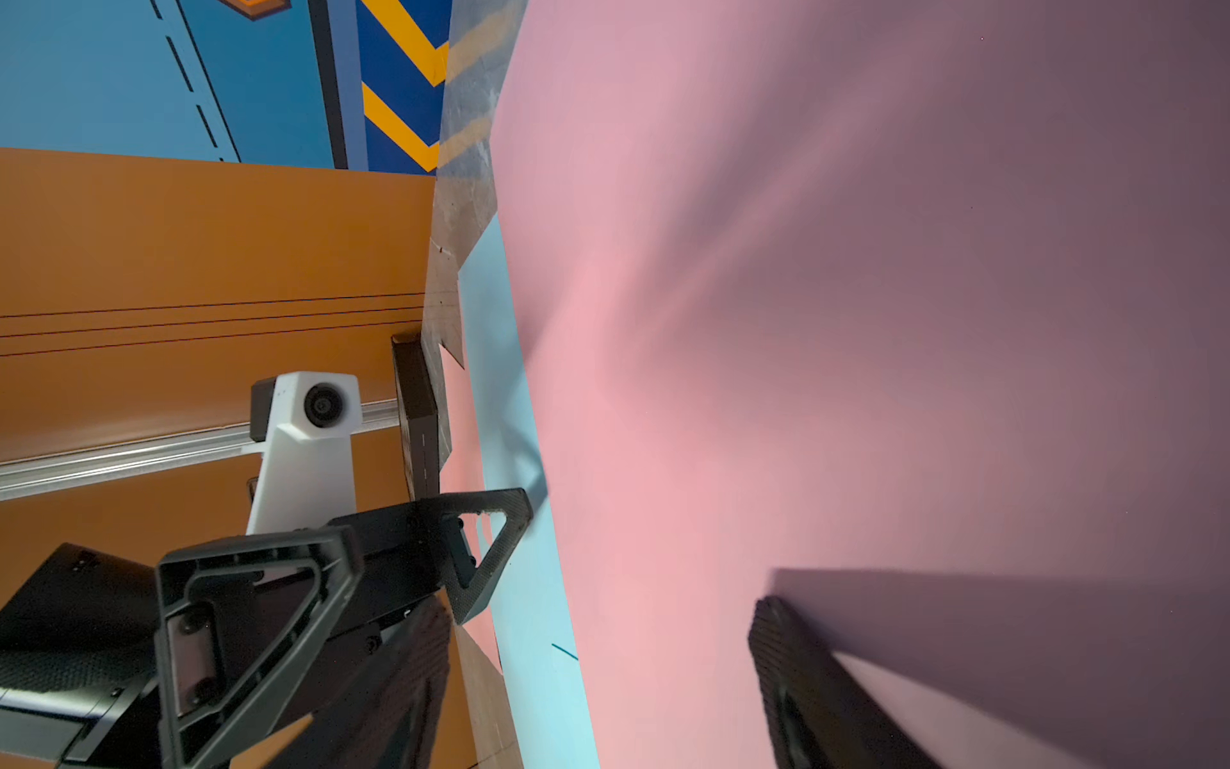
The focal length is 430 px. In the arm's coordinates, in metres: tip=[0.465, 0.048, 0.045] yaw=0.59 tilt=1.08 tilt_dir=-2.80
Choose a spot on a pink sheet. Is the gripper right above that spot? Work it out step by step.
Pink sheet: at (865, 228)
Going straight down, the gripper lands at: (722, 569)
Error right in the picture ~ 0.026 m
Error up in the picture ~ 0.078 m
Picture right, in the arm's axes = (cos(yaw), sin(yaw)) = (cos(0.59), sin(0.59)) = (0.831, 0.556)
Picture up, in the arm's axes = (-sin(yaw), cos(yaw)) = (-0.556, 0.831)
Move = error right * picture right + error up * picture up = 0.026 * (0.831, 0.556) + 0.078 * (-0.556, 0.831) = (-0.022, 0.079) m
Target = tip + move = (0.465, 0.048) + (-0.022, 0.079) = (0.443, 0.127) m
Distance to move = sqrt((-0.022)**2 + 0.079**2) = 0.082 m
Lined up (within 0.02 m)? 0.082 >= 0.02, so no
